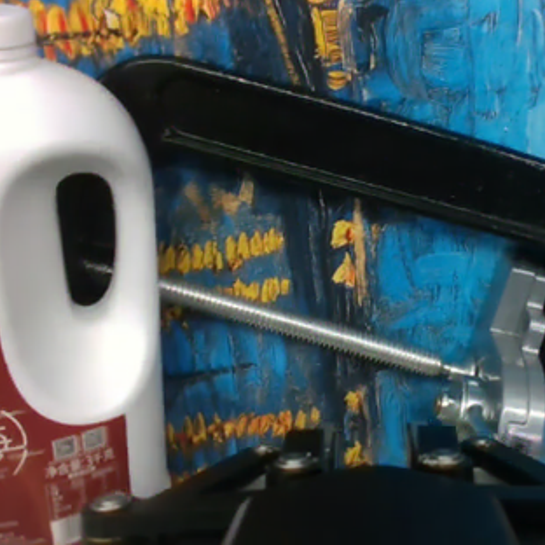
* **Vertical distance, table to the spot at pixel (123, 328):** 5 centimeters
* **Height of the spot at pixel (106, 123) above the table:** 6 centimeters
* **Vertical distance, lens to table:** 40 centimeters
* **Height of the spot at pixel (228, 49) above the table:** 0 centimeters
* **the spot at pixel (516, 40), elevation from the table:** 0 centimeters
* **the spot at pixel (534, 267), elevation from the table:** 2 centimeters
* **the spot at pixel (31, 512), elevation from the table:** 10 centimeters
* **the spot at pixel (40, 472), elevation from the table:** 10 centimeters
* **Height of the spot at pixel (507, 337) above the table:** 4 centimeters
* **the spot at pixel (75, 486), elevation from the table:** 10 centimeters
